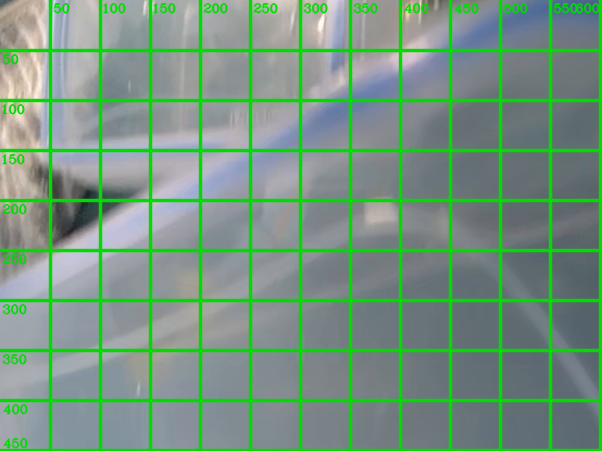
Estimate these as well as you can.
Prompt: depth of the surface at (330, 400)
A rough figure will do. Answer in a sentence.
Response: It's 7 inches away.

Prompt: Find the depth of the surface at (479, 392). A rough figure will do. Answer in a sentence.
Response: That's 6 inches.

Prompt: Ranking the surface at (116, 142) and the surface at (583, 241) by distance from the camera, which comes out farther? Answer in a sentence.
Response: The surface at (116, 142) is the farther one.

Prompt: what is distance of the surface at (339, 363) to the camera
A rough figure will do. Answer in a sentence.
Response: It's 7 inches away.

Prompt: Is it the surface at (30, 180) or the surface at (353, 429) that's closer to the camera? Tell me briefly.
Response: Closer: the surface at (353, 429)

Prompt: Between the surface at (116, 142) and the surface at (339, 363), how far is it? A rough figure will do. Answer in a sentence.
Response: That's roughly 4 inches.

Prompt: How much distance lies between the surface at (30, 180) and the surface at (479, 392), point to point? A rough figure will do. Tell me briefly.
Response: 9 inches

